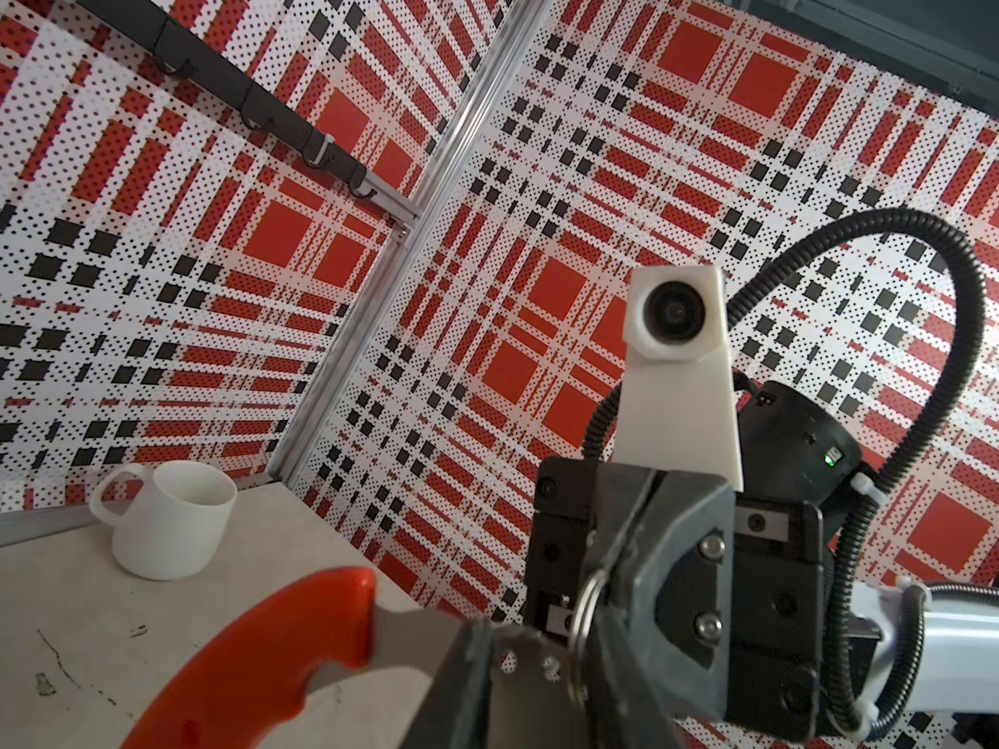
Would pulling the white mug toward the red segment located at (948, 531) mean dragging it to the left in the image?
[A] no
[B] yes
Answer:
[A] no
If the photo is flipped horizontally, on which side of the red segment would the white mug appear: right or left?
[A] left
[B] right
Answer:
[B] right
